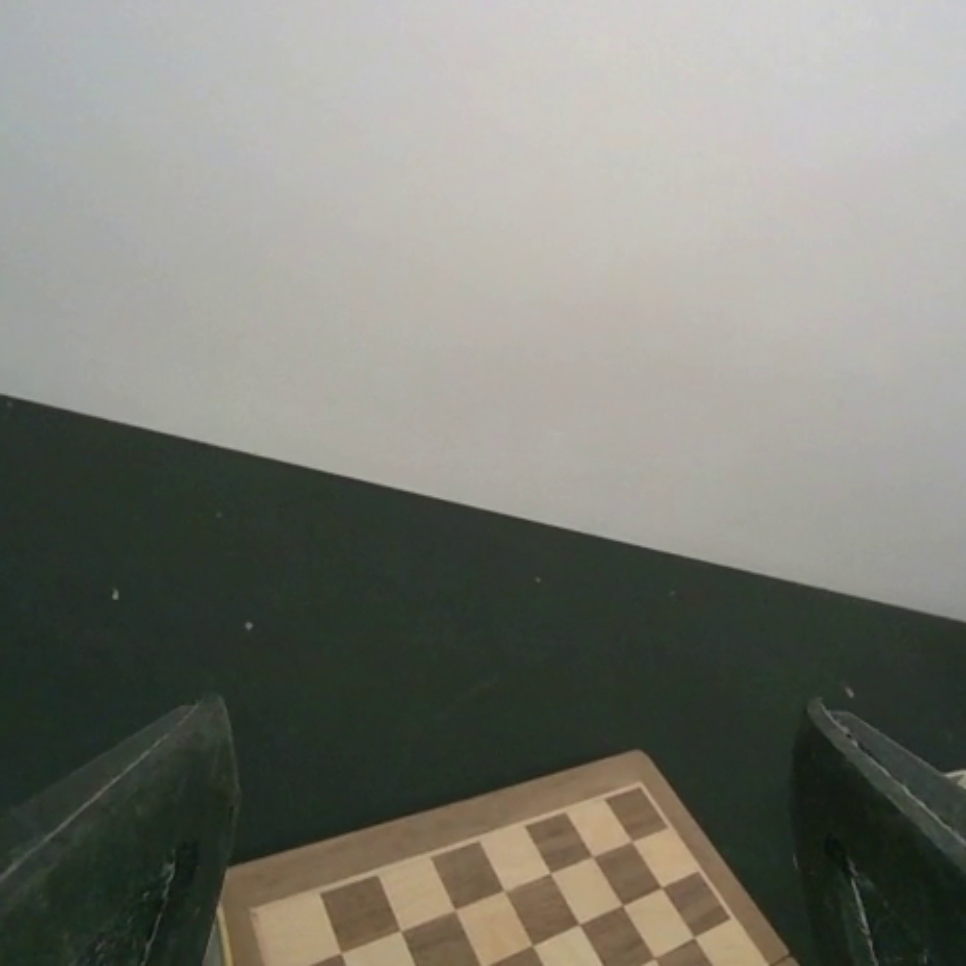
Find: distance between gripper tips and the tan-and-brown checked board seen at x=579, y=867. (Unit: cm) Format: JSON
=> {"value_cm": 40.3}
